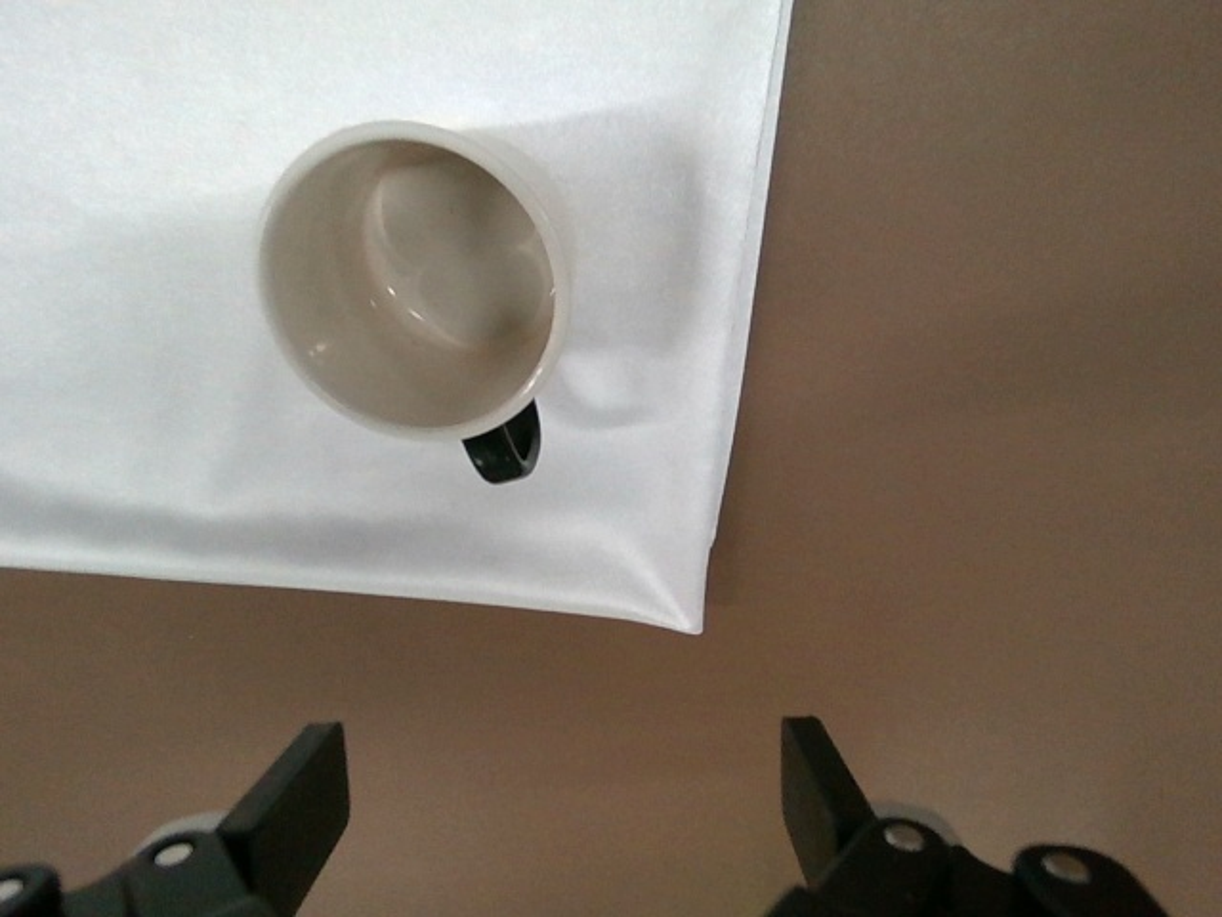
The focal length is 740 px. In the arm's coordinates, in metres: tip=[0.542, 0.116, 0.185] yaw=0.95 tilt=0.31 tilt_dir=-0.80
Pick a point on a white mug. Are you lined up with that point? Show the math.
White mug: at (411, 279)
Spot straight below the gripper: (609, 429)
Gap right in the picture ≈ -0.082 m
Gap up in the picture ≈ 0.064 m
Picture right, in the arm's axes = (cos(yaw), sin(yaw)) = (cos(0.95), sin(0.95)) = (0.582, 0.813)
Picture up, in the arm's axes = (-sin(yaw), cos(yaw)) = (-0.813, 0.582)
Move = gap right × picture right + gap up × picture up = -0.082 × (0.582, 0.813) + 0.064 × (-0.813, 0.582) = (-0.100, -0.029) m
New position = tip + move = (0.542, 0.116) + (-0.100, -0.029) = (0.442, 0.087) m
Distance to move = √((-0.100)² + (-0.029)²) = 0.104 m
Lined up (within 0.02 m)? 0.104 ≥ 0.02, so no
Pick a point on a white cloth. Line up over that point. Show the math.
White cloth: at (153, 193)
Spot straight below the gripper: (609, 429)
Gap right in the picture ≈ -0.183 m
Gap up in the picture ≈ 0.100 m
Picture right, in the arm's axes = (cos(yaw), sin(yaw)) = (cos(0.95), sin(0.95)) = (0.582, 0.813)
Picture up, in the arm's axes = (-sin(yaw), cos(yaw)) = (-0.813, 0.582)
Move = gap right × picture right + gap up × picture up = -0.183 × (0.582, 0.813) + 0.100 × (-0.813, 0.582) = (-0.188, -0.091) m
New position = tip + move = (0.542, 0.116) + (-0.188, -0.091) = (0.354, 0.025) m
Distance to move = √((-0.188)² + (-0.091)²) = 0.209 m
Lined up already (within 0.02 m)? 0.209 ≥ 0.02, so no
